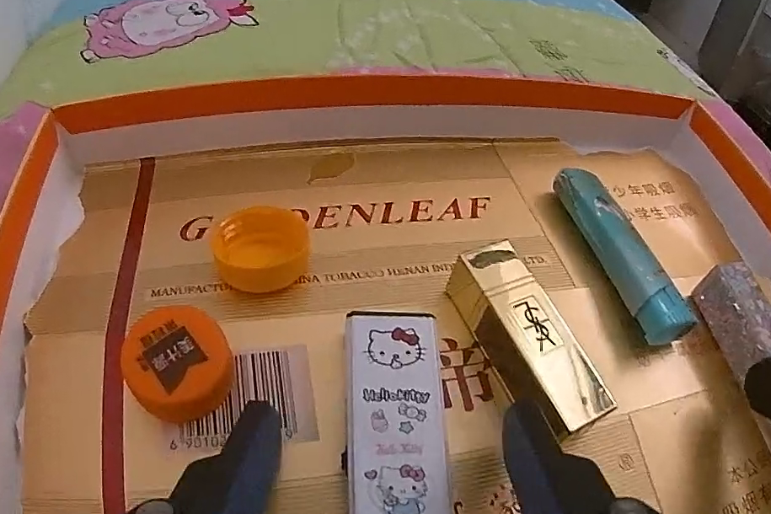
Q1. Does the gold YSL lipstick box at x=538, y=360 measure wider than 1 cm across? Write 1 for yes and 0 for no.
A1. 1

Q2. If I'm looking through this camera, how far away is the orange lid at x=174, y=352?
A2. ~12 cm.

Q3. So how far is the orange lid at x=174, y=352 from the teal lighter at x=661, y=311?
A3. ~15 cm.

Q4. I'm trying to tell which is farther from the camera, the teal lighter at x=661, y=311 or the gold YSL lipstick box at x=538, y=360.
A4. The teal lighter.

